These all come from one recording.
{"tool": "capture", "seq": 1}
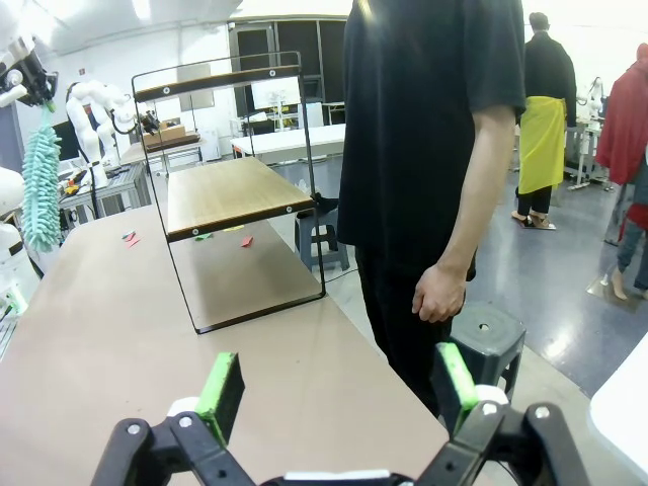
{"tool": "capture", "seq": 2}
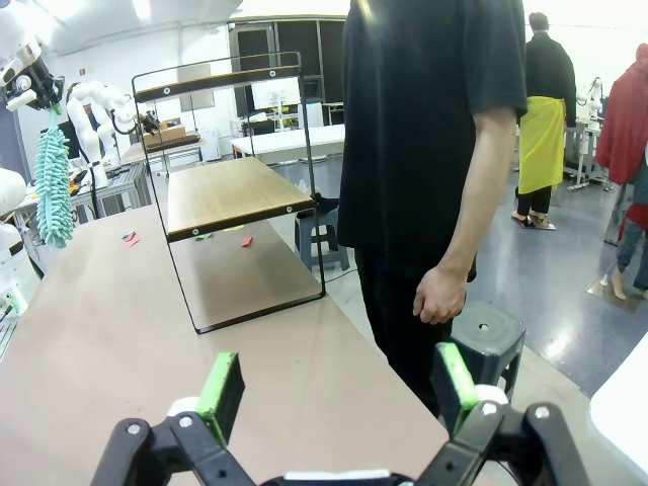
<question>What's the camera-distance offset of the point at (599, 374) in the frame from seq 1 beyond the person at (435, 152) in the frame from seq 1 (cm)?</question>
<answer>81.2 centimetres</answer>
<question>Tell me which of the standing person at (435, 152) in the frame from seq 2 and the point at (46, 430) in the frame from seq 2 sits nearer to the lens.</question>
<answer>The point at (46, 430) in the frame from seq 2</answer>
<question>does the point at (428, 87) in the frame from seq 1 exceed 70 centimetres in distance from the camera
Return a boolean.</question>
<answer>False</answer>
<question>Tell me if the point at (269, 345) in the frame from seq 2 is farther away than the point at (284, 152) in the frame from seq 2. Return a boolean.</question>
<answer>False</answer>
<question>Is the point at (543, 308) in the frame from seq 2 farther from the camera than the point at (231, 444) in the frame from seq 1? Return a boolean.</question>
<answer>True</answer>
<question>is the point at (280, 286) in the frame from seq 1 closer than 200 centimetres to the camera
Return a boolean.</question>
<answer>True</answer>
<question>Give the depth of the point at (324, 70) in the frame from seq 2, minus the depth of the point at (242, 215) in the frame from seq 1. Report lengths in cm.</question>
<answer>683.4 centimetres</answer>
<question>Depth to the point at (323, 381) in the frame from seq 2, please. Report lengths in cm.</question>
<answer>41.7 centimetres</answer>
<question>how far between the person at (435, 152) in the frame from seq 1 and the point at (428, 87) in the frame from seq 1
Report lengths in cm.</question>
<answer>10.2 centimetres</answer>
